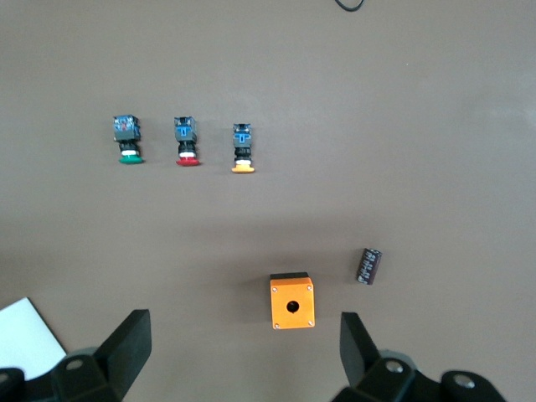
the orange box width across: 0.071 metres
